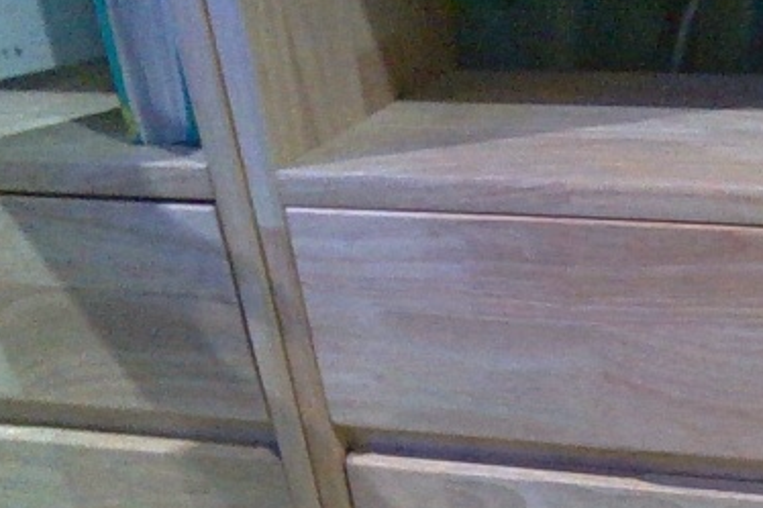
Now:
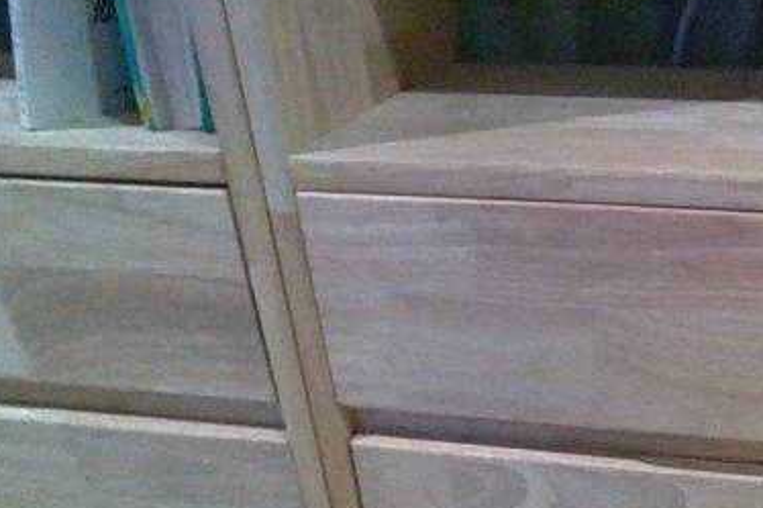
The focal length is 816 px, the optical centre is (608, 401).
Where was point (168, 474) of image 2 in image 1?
[159, 493]
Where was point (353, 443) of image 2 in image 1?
[348, 462]
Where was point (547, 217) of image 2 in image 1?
[544, 232]
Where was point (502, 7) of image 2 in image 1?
[499, 12]
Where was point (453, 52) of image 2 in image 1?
[449, 57]
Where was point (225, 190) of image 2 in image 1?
[212, 206]
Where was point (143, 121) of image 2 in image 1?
[129, 136]
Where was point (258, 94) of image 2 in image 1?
[245, 108]
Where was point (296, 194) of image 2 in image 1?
[286, 210]
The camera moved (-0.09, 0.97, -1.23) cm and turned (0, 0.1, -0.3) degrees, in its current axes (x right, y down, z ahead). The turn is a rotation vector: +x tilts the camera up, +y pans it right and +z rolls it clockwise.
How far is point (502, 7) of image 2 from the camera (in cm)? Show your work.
Match in image 1: (499, 12)
Lens distortion: small
With the camera's turn undone = (499, 12) rotated by (0, -0.1, 0.3) degrees = (500, 11)
Disparity in y = 11 - 7 = 4 px, too small to triangulate
Depth by eye ≈ 74.5 cm
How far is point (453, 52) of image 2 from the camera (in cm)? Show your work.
Match in image 1: (449, 57)
Lens distortion: small
With the camera's turn undone = (449, 57) rotated by (0, -0.1, 0.3) degrees = (449, 56)
Disparity in x = 449 - 453 = -4 px, too small to triangulate
Depth by eye ≈ 64.5 cm
